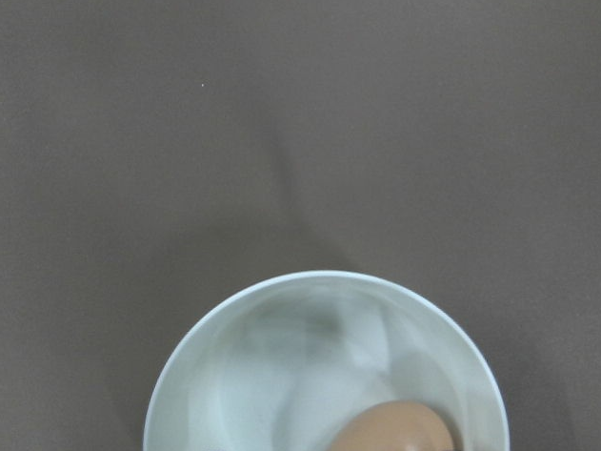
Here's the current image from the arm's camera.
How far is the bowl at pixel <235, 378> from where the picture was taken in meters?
The z-distance from the camera to the bowl at pixel <235, 378> is 0.186 m.

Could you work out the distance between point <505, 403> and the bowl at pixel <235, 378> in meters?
The distance separating point <505, 403> and the bowl at pixel <235, 378> is roughly 0.117 m.

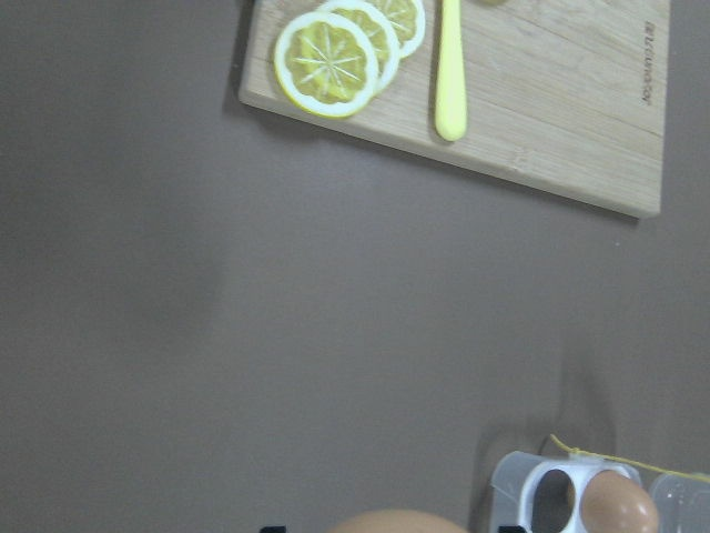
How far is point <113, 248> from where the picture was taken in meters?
The z-distance from the camera to point <113, 248> is 0.255 m.

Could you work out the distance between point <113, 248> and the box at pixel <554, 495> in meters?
The distance separating point <113, 248> and the box at pixel <554, 495> is roughly 0.321 m.

